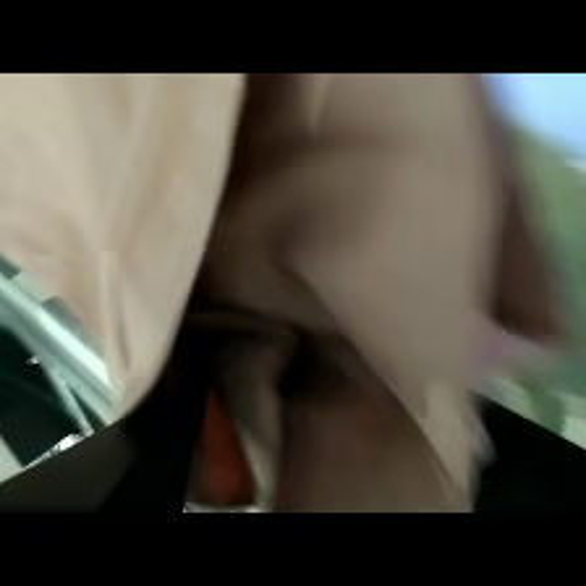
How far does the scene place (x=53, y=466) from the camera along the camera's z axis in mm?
116

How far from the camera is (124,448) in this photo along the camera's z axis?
125mm

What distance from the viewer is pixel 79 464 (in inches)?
4.57

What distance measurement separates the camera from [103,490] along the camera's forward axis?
0.111 meters

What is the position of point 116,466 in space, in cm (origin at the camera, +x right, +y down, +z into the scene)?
(-2.7, 2.7, 11.6)

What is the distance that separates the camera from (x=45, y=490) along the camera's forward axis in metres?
0.106

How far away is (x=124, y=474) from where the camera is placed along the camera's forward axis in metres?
0.117

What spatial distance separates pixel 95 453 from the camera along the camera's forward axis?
0.120 meters

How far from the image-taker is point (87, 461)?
0.384 ft

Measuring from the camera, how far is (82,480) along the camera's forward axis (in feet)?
0.363
